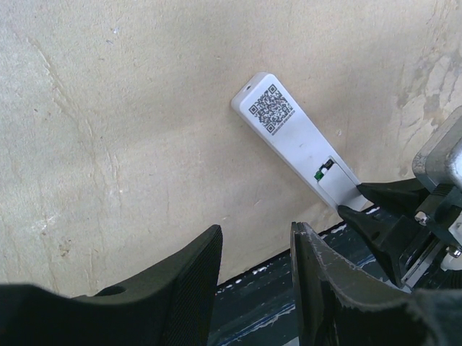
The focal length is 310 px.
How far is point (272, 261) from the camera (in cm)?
30.0
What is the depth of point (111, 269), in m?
0.230
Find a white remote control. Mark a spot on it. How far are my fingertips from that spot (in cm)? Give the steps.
Where the fingertips would meet: pixel (260, 226), depth ≈ 14.8 cm
White remote control: pixel (264, 104), depth ≈ 21.8 cm
Forward = object depth − fingertip depth = 21.8 − 14.8 = 7.0 cm
Right of the fingertips ≈ -0.1 cm
Down from the fingertips ≈ -7.5 cm
Distance = √(forward² + right² + down²) = √(7.0² + (-0.1)² + (-7.5)²) = 10.3 cm
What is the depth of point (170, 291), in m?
0.071
